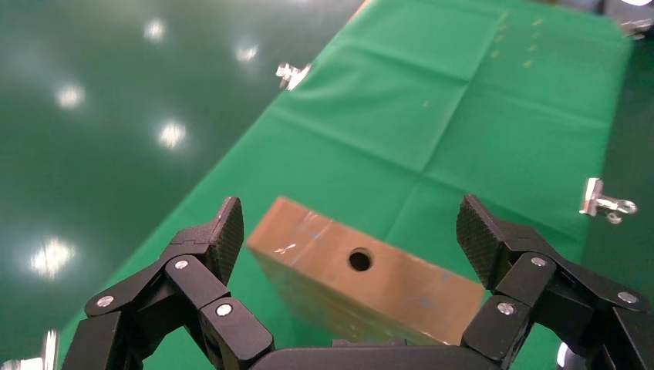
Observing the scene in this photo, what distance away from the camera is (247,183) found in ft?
1.847

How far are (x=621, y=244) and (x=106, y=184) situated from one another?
831mm

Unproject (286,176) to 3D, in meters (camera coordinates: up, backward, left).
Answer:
(0.021, -0.572, 0.070)

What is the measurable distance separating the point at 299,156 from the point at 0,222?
0.482m

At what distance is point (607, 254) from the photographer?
507 mm

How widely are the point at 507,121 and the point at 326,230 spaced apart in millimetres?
521

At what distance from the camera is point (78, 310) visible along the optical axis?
46.3cm

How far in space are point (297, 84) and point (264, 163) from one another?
0.644 feet

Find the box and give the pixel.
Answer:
[362,286]

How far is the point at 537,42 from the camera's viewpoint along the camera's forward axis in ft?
2.463

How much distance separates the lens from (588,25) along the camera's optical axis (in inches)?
30.59

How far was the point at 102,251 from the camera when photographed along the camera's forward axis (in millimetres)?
504

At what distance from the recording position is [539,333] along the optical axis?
1.485 ft

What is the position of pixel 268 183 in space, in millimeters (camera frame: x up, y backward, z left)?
(10, -565, 101)

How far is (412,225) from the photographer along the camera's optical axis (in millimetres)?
531
